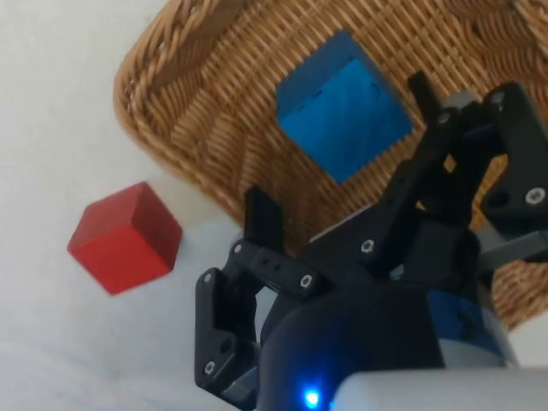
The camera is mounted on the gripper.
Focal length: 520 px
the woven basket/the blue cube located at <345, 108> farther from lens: The woven basket.
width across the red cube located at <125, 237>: 66 mm.
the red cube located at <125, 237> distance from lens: 325 mm.
